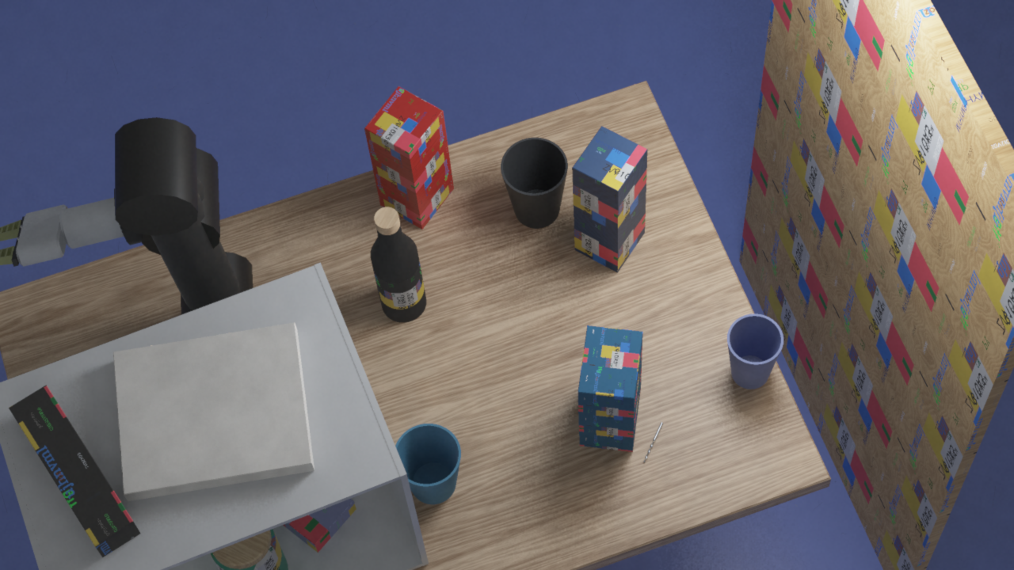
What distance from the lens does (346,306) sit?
8.593 ft

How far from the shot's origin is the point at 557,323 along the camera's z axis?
259.4 cm

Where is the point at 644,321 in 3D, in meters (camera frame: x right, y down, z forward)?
(0.180, 0.047, 2.589)

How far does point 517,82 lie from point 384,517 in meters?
1.30

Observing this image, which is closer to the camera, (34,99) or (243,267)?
(243,267)

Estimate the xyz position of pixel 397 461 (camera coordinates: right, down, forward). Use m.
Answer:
(-0.121, 0.195, 2.192)

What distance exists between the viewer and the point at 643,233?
2.64m

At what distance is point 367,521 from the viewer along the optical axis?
2.47m

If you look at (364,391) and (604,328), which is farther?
(604,328)

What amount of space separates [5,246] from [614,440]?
56.90 inches

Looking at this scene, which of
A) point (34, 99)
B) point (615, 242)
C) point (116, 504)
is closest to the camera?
point (116, 504)

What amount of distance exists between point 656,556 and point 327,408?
1.08 metres

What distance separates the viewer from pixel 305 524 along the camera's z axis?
8.012 ft

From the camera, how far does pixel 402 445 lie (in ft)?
7.99

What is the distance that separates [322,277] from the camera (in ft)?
7.55

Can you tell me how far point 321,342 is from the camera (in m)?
2.26

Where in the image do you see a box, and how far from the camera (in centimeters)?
(74,471), 216.2 centimeters

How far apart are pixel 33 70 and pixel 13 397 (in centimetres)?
152.1
